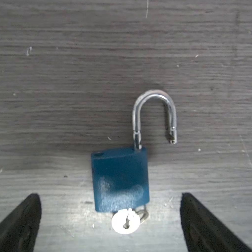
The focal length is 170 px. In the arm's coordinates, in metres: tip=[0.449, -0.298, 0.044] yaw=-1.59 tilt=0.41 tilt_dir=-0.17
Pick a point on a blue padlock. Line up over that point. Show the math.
Blue padlock: at (120, 178)
Where the gripper would land: (106, 193)
Gap right in the picture ~ 0.009 m
Gap up in the picture ~ 0.008 m
Picture right, in the arm's axes = (cos(yaw), sin(yaw)) = (cos(-1.59), sin(-1.59)) = (-0.019, -1.000)
Picture up, in the arm's axes = (-sin(yaw), cos(yaw)) = (1.000, -0.019)
Move = gap right * picture right + gap up * picture up = 0.009 * (-0.019, -1.000) + 0.008 * (1.000, -0.019) = (0.008, -0.009) m
Goal = tip + move = (0.449, -0.298) + (0.008, -0.009) = (0.457, -0.307) m
Distance to move = sqrt(0.008**2 + (-0.009)**2) = 0.012 m
Lined up to begin with (within 0.02 m)? 0.012 < 0.02, so yes
